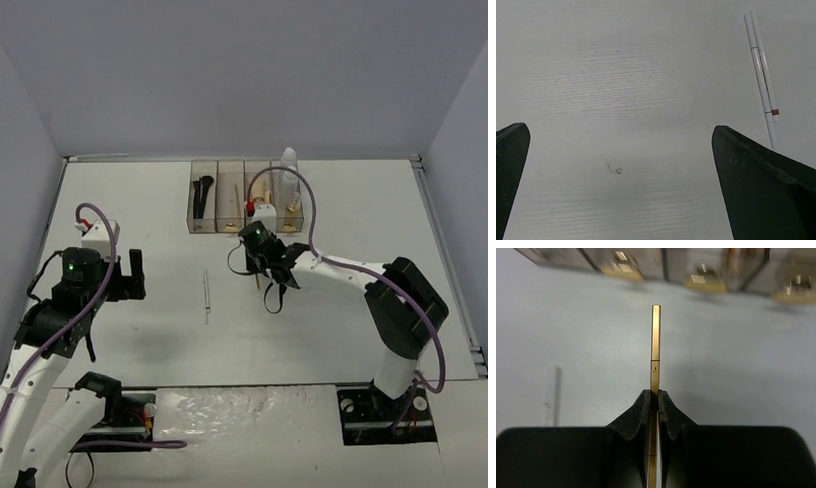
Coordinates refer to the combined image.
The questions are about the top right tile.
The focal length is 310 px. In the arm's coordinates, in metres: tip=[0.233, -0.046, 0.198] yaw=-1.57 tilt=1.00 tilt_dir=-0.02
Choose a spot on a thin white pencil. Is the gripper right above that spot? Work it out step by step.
Thin white pencil: pixel (761, 78)
Spot straight below the gripper: (620, 132)
Gap right in the picture ≈ 0.156 m
Gap up in the picture ≈ 0.061 m
Picture right, in the arm's axes = (cos(yaw), sin(yaw)) = (cos(-1.57), sin(-1.57)) = (0.001, -1.000)
Picture up, in the arm's axes = (-sin(yaw), cos(yaw)) = (1.000, 0.001)
Move = gap right × picture right + gap up × picture up = 0.156 × (0.001, -1.000) + 0.061 × (1.000, 0.001) = (0.061, -0.156) m
Target = tip + move = (0.233, -0.046) + (0.061, -0.156) = (0.294, -0.202) m
Distance to move = √(0.061² + (-0.156)²) = 0.168 m
Lined up (within 0.02 m)? 0.168 ≥ 0.02, so no
